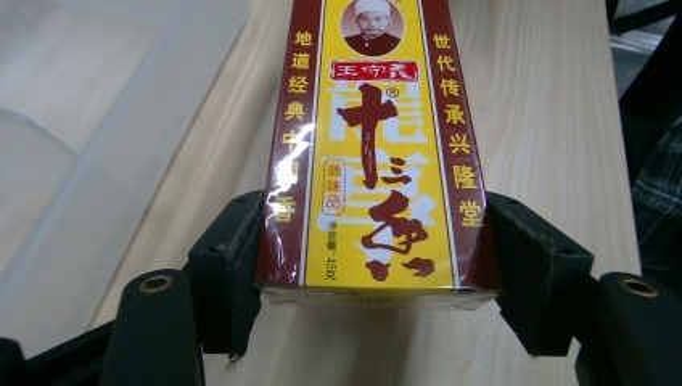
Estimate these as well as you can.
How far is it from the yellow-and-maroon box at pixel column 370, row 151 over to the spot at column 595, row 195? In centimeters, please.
12.9 centimeters

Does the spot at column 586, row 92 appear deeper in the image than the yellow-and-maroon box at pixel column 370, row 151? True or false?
true

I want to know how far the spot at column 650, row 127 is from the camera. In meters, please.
0.258 meters

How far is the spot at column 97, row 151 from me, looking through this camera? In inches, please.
3.8 inches

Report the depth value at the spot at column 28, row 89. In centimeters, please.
16.3 centimeters

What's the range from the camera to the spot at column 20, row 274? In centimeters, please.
8.2 centimeters

